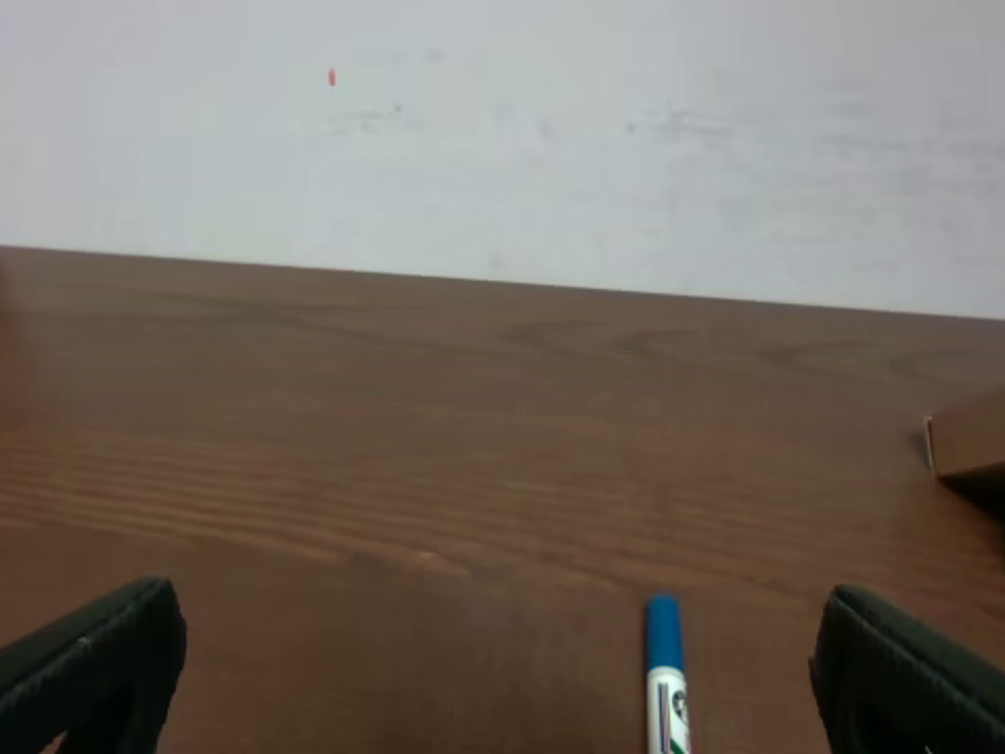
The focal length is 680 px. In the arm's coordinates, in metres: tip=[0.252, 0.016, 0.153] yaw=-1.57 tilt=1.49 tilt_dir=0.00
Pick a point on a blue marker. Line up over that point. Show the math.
Blue marker: at (666, 688)
Going straight down, the gripper lands: below the image
Error right in the image ≈ 0.072 m
Error up in the image ≈ 0.097 m
Image right, in the arm's axes = (cos(yaw), sin(yaw)) = (cos(-1.57), sin(-1.57)) = (0.001, -1.000)
Image up, in the arm's axes = (-sin(yaw), cos(yaw)) = (1.000, 0.001)
Move = error right × image right + error up × image up = 0.072 × (0.001, -1.000) + 0.097 × (1.000, 0.001) = (0.097, -0.072) m
New position = tip + move = (0.252, 0.016) + (0.097, -0.072) = (0.349, -0.056) m
Distance to move = √(0.097² + (-0.072)²) = 0.121 m
Lined up already (within 0.02 m)? 0.121 ≥ 0.02, so no
